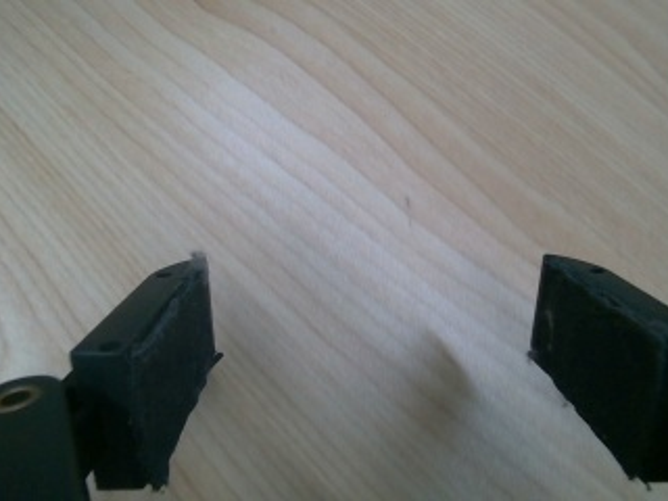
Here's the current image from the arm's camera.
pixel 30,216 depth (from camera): 12.2 cm
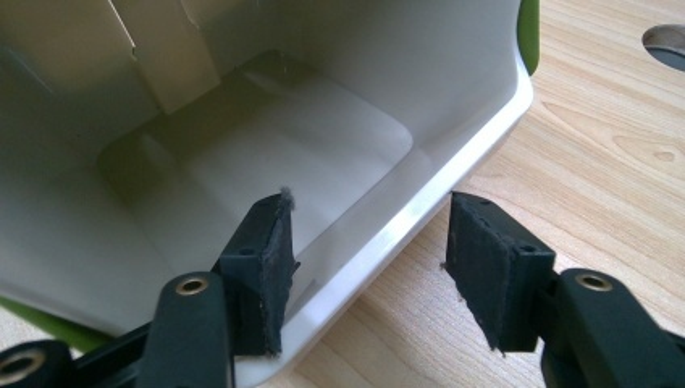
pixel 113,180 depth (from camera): 18.1 cm
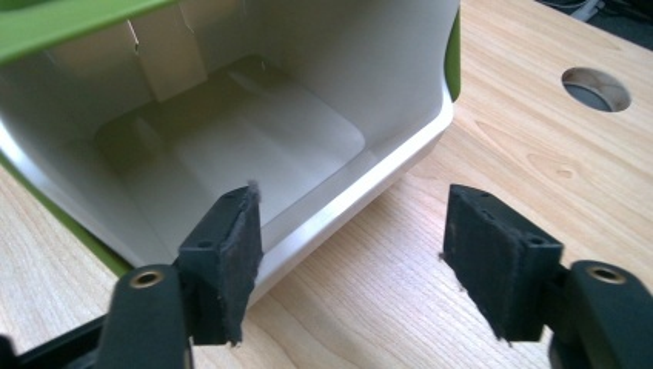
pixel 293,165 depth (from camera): 20.2 cm
